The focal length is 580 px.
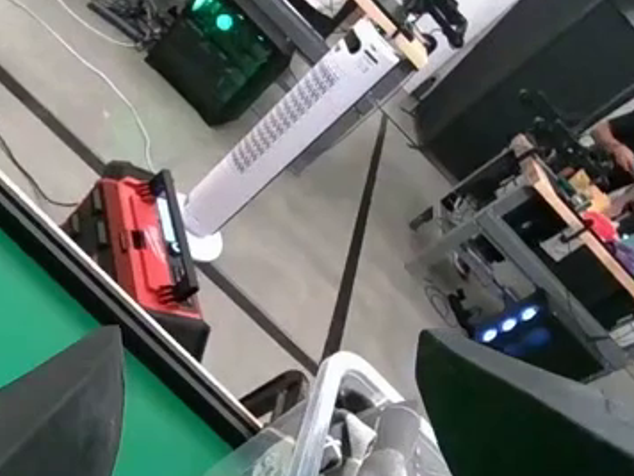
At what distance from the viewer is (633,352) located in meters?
3.764

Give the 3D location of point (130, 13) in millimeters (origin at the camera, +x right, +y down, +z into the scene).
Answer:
(-979, -1179, 2942)

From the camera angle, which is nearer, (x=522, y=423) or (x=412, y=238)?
(x=522, y=423)

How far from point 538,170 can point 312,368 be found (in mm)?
1996

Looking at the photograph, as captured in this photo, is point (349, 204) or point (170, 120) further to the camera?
point (349, 204)

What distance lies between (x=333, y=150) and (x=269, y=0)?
138.6 cm

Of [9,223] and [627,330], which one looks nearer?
[9,223]

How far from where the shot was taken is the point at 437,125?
5452mm

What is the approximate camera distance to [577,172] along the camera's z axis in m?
3.733

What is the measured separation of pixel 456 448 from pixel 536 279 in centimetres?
374.2

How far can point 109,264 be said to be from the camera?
1.263 m

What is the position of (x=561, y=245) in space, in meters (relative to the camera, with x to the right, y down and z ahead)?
(1.527, 0.049, 3.954)

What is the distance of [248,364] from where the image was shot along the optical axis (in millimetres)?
1978

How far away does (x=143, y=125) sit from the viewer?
7.998 ft

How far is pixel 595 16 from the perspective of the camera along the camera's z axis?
4697 mm

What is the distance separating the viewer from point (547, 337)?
3475 millimetres

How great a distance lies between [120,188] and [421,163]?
4546 millimetres

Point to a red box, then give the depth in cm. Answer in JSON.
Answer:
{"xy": [139, 234], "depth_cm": 128.1}
